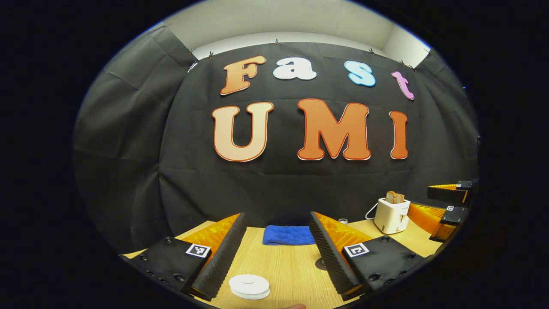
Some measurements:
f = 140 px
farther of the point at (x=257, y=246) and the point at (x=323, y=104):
the point at (x=323, y=104)
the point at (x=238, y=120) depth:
62 cm
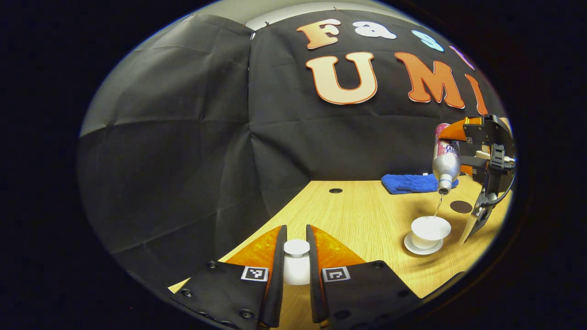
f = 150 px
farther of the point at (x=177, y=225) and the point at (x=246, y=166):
the point at (x=246, y=166)
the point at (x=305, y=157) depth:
68 cm
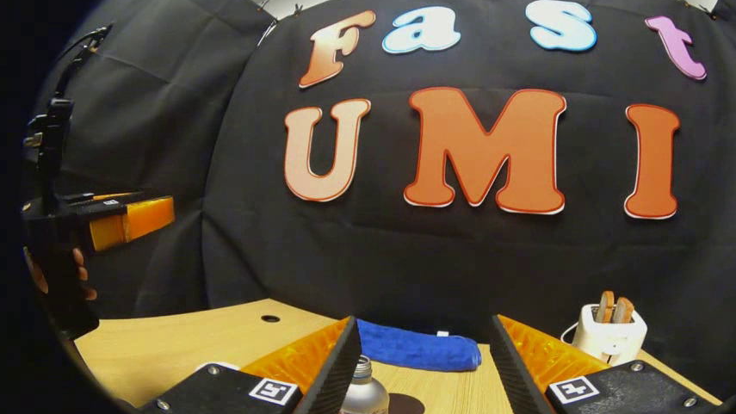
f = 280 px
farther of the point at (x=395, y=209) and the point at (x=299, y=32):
the point at (x=299, y=32)
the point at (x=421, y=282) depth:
57 cm
